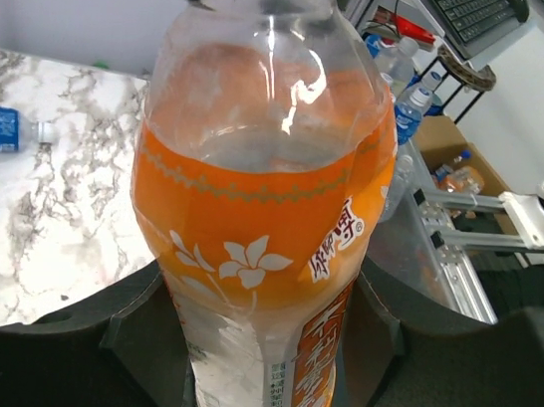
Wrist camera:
Given the surface at (123, 211) and the surface at (167, 62), return the one closer to the camera.
A: the surface at (167, 62) B: the surface at (123, 211)
-> A: the surface at (167, 62)
What distance separates the surface at (408, 388) from the camera?
A: 0.093 m B: 0.061 m
-> B: 0.061 m
Report the depth value at the surface at (161, 354).
A: 0.144 m B: 0.100 m
-> B: 0.100 m
camera to the surface at (169, 221) distance pls
A: 0.034 m B: 0.075 m C: 0.023 m D: 0.050 m
-> B: 0.075 m
